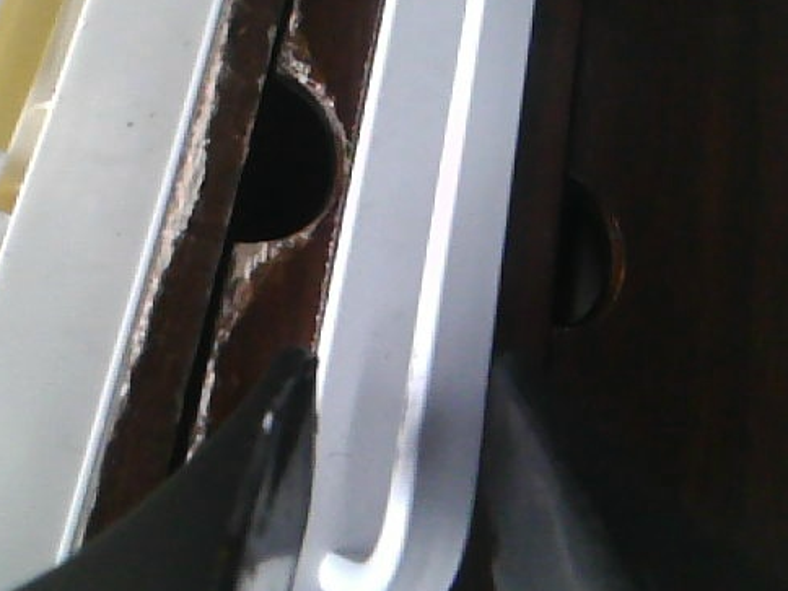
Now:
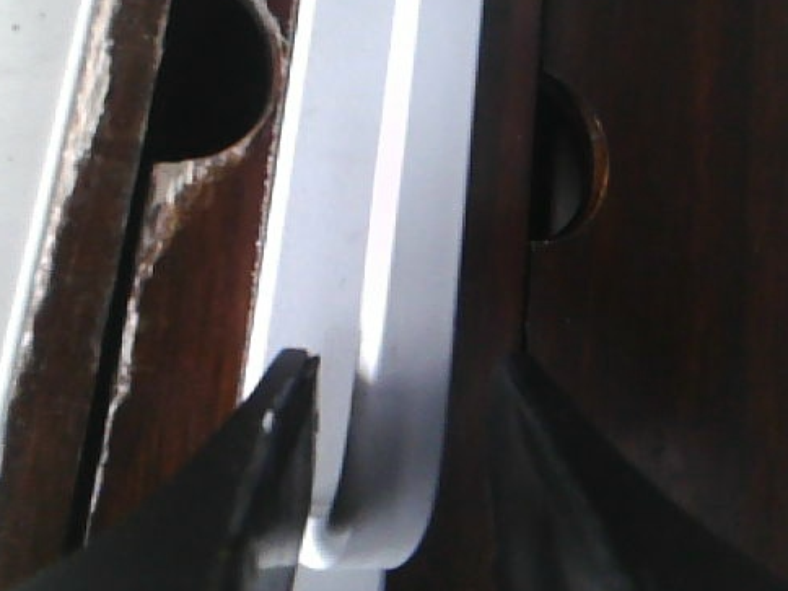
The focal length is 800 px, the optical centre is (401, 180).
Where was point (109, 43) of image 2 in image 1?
[207, 141]
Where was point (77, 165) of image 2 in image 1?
[174, 243]
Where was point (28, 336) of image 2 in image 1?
[126, 386]
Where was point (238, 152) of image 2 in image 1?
[305, 236]
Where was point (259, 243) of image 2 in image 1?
[319, 317]
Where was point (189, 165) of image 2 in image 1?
[264, 246]
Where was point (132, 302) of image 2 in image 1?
[211, 362]
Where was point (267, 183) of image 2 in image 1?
[328, 264]
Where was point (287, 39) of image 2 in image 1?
[350, 142]
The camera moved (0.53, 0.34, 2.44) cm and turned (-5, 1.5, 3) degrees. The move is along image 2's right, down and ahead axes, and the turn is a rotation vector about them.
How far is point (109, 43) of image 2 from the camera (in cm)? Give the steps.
Same point in image 1: (207, 141)
Lens distortion: small
With the camera's turn undone = (207, 141) rotated by (5, -1.5, -3) degrees = (179, 81)
Disparity in x = 179 − 109 = 70 px
Pixels from centre = 179 − 401 = -222 px
Depth = (focal length × move right − pixels from centre × move ahead) ÷ disparity = (800 × 0.53 − (-222) × 2.44) ÷ 70 = (424 − (-541.68)) ÷ 70 = 965.68 ÷ 70 = 13.8 cm
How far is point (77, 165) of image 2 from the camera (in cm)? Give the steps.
Same point in image 1: (174, 243)
Lens distortion: small
With the camera's turn undone = (174, 243) rotated by (5, -1.5, -3) degrees = (154, 186)
Disparity in x = 154 − 77 = 77 px
Pixels from centre = 154 − 401 = -247 px
Depth = (focal length × move right − pixels from centre × move ahead) ÷ disparity = (800 × 0.53 − (-247) × 2.44) ÷ 77 = (424 − (-602.68)) ÷ 77 = 1026.68 ÷ 77 = 13.3 cm
